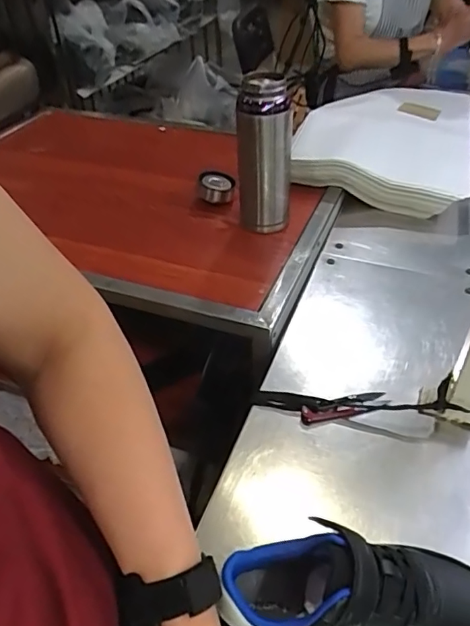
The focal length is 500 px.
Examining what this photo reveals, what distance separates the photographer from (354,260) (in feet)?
2.578

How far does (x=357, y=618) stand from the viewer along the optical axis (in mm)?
336

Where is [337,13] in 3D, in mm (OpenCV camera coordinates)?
(247, -719, 1211)

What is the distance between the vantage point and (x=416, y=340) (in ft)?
2.116

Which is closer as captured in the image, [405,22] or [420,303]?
[420,303]

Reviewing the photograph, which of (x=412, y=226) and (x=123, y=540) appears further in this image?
(x=412, y=226)

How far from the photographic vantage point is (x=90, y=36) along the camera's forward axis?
198.1 cm

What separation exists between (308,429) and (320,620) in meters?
0.225

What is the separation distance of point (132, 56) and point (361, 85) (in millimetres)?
1439

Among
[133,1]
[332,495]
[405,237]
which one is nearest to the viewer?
[332,495]

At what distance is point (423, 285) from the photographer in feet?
2.395

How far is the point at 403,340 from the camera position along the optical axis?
0.652 m

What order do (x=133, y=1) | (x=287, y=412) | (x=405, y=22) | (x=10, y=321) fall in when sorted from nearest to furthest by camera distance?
(x=10, y=321)
(x=287, y=412)
(x=405, y=22)
(x=133, y=1)

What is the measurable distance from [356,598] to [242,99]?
606mm

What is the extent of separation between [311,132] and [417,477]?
2.603ft

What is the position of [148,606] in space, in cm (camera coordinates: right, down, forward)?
(-5.0, 17.0, 28.9)

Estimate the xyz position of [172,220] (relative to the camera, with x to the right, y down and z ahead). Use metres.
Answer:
(-0.104, -0.155, 0.845)

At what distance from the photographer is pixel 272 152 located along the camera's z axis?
724 millimetres

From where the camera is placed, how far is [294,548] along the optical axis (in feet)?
1.239

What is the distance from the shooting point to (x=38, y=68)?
79.05 inches

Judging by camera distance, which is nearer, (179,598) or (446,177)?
(179,598)

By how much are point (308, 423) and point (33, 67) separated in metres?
2.030

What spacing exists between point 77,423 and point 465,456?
407 millimetres
